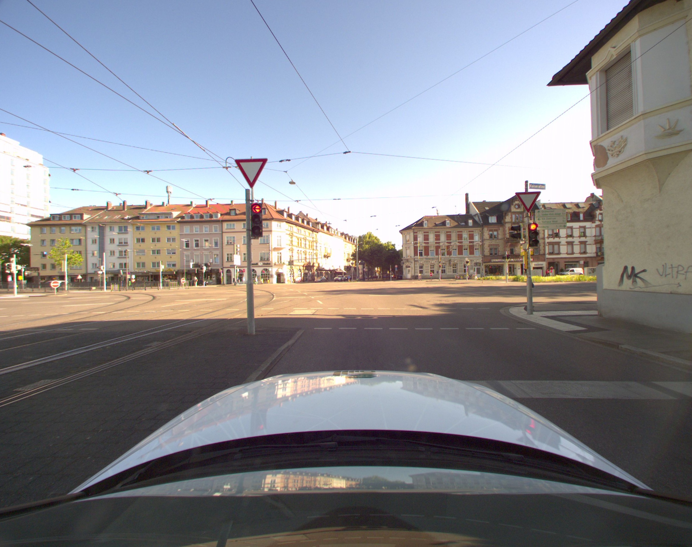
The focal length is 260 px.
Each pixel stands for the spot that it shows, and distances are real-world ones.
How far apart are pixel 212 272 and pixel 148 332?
56.8 m

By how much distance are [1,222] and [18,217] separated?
4.35m

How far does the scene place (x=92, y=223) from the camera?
57709 millimetres

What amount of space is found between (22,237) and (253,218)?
118467 mm

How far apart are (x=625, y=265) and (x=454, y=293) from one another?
10534 mm

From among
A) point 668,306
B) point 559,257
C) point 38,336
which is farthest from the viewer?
point 559,257

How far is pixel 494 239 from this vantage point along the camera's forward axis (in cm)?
5720

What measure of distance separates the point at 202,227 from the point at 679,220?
6720 cm

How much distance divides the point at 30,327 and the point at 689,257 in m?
17.5

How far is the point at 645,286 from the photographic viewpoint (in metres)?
6.50

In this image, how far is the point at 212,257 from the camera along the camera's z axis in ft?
191

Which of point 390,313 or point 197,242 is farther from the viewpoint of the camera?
point 197,242

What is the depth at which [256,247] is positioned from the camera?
191 feet

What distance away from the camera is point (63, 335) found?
6604 millimetres

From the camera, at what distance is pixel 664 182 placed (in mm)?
6047

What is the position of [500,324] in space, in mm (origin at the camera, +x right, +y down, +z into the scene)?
(4350, 1510, 7501)

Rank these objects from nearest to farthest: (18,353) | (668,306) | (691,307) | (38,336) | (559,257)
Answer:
(18,353) → (691,307) → (668,306) → (38,336) → (559,257)

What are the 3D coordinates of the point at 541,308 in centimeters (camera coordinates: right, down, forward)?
(726, 138, 985)

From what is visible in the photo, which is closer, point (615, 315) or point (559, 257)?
point (615, 315)

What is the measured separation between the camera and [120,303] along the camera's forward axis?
14.7m

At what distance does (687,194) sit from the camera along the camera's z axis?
5617 millimetres

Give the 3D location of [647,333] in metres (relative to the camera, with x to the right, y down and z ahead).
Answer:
(6.49, 1.34, 5.67)

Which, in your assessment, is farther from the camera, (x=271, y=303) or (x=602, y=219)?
(x=271, y=303)
